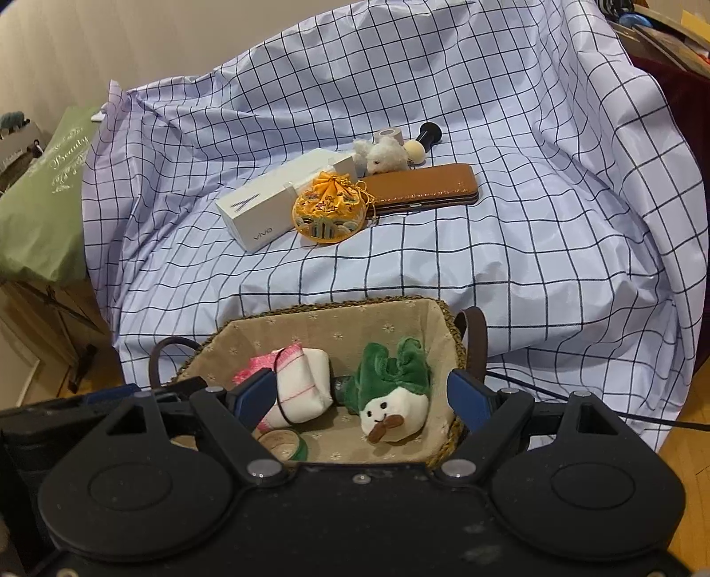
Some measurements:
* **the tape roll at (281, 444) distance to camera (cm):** 26.5
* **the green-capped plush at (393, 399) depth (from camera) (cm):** 24.1
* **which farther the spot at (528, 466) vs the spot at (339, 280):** spot at (339, 280)
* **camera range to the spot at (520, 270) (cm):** 28.0
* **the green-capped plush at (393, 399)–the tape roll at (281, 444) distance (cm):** 11.1
